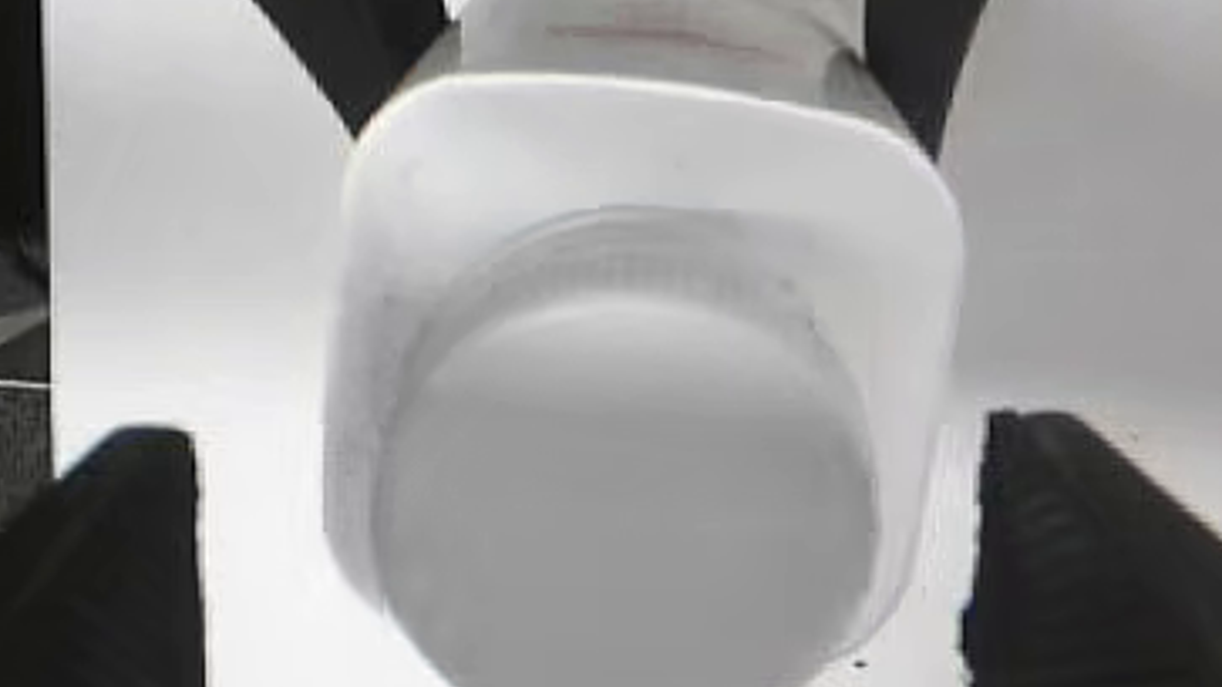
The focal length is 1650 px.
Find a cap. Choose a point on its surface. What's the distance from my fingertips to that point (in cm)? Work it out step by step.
Where the fingertips would meet: pixel (591, 547), depth: about 12.1 cm
Cap: pixel (617, 513), depth: about 12.3 cm
Ahead = object depth - fingertip depth = 12.3 - 12.1 = 0.2 cm
Right of the fingertips: about 0.2 cm
Down from the fingertips: about -0.2 cm
Distance = sqrt(ahead^2 + right^2 + down^2) = sqrt(0.2^2 + 0.2^2 + (-0.2)^2) = 0.3 cm
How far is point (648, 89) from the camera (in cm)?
14.7
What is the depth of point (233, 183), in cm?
24.9
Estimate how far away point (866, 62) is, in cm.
18.1
